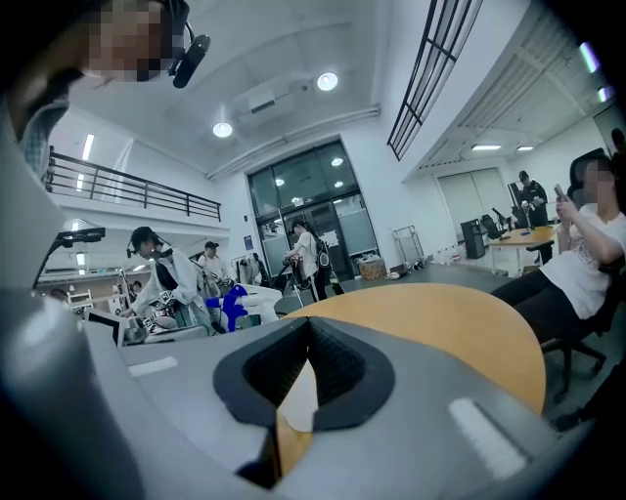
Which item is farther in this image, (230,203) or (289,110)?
(230,203)

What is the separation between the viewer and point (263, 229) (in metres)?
3.834

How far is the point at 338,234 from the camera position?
3459 mm

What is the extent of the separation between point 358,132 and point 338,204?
1.938 metres

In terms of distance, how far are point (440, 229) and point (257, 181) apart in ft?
15.829

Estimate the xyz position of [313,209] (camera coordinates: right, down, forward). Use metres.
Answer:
(-0.003, -0.928, 3.600)

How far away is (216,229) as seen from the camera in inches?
138.50

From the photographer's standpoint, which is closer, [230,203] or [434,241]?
[434,241]

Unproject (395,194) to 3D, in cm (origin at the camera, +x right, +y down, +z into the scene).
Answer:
(182.2, -115.8, 294.7)

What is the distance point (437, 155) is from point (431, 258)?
2.159 metres

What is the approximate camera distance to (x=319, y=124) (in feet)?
9.711

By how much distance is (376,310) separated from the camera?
50.0 cm

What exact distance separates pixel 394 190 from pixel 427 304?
3.259 metres

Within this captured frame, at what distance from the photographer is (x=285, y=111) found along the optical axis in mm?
2681

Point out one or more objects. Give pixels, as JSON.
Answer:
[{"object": "bottle", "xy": [232, 305]}]

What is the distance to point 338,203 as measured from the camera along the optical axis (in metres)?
3.494

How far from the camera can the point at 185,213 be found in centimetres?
282.9
